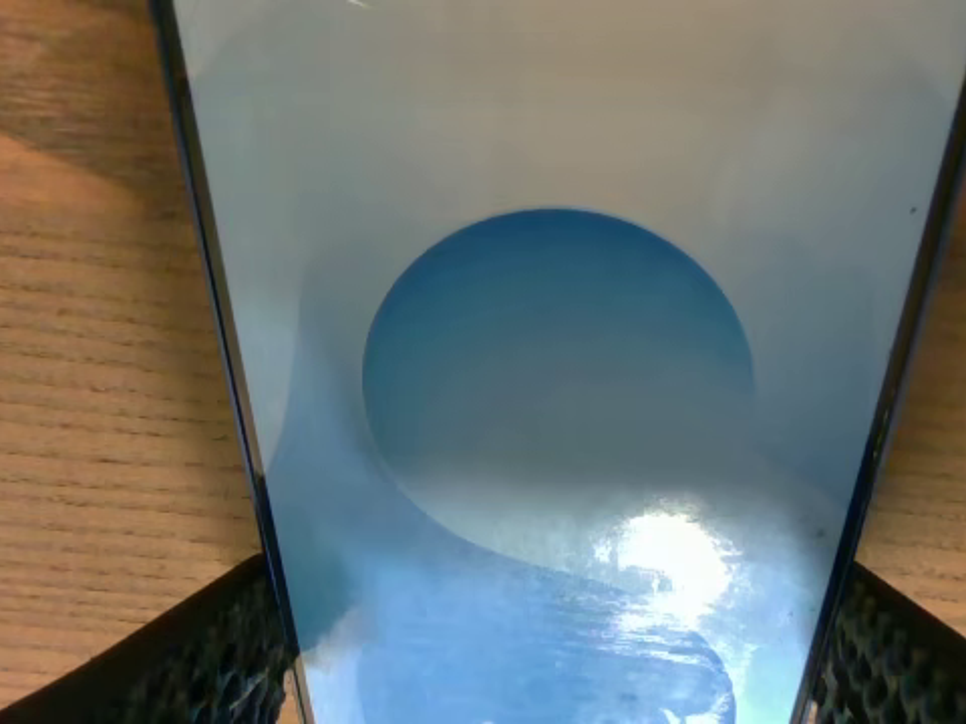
Relative to the gripper, how far over to the left or right is the phone? [cm] Answer: Right by 0.2 centimetres.
Vertical offset of the phone w.r.t. gripper axis, tool frame. [cm] Answer: Up by 5.7 centimetres.
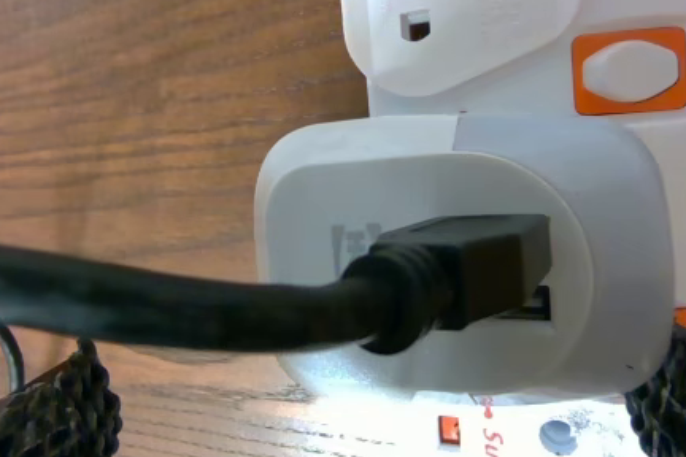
Relative to the gripper, how far over to the left or right is the white adapter near <521, 21>? [cm] Answer: Right by 3.3 centimetres.
Vertical offset of the white adapter near <521, 21> w.r.t. gripper axis, tool frame. [cm] Answer: Up by 6.0 centimetres.
